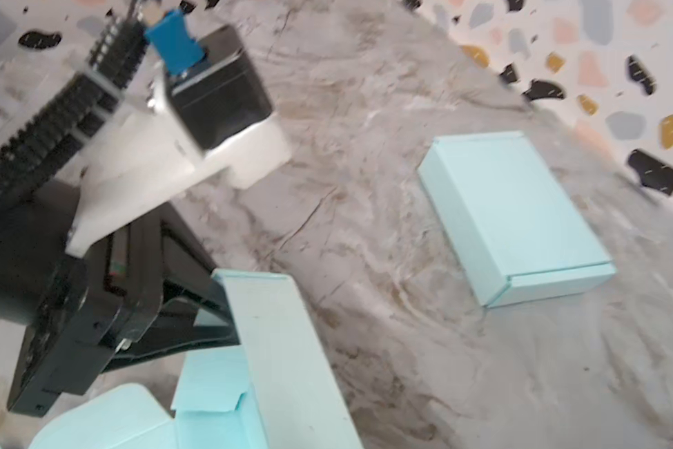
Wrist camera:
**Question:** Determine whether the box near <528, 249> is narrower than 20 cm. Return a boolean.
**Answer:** True

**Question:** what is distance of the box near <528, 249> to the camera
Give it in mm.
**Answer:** 382 mm.

